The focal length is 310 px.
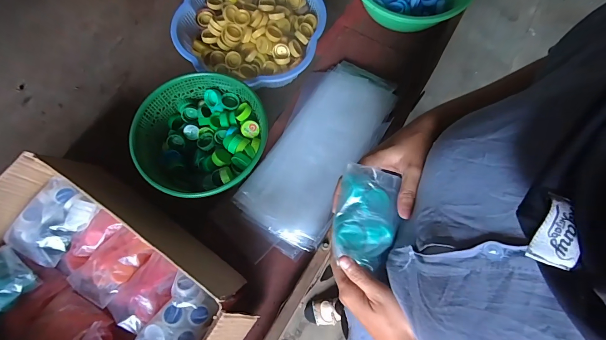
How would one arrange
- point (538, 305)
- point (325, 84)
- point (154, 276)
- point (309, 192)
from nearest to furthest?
point (538, 305), point (154, 276), point (309, 192), point (325, 84)

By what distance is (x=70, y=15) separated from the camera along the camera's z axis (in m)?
0.665

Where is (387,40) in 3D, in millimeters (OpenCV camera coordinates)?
(170, -262, 634)

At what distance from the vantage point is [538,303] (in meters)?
0.183

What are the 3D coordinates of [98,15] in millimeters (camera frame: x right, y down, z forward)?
(-430, -325, 661)

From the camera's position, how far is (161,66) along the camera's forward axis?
23.98 inches

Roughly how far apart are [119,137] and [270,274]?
373mm

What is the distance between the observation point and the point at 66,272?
475mm

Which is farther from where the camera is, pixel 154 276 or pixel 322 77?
pixel 322 77

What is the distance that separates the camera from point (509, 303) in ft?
0.636

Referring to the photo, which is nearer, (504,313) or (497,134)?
(504,313)

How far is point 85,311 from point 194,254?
17.2cm

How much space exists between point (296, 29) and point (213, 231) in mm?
384

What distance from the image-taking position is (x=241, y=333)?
1.485 feet

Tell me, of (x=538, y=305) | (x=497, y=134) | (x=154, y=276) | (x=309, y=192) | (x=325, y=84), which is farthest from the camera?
(x=325, y=84)

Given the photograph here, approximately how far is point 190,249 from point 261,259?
11.4 cm

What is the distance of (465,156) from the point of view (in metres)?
0.237

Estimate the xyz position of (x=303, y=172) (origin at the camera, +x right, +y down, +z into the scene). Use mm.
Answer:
(1, 4, 544)

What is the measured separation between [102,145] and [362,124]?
465 millimetres

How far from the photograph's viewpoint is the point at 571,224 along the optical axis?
0.152 meters

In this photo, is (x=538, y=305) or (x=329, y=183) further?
(x=329, y=183)

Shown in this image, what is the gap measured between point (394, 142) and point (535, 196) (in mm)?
192

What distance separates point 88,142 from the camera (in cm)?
54.8
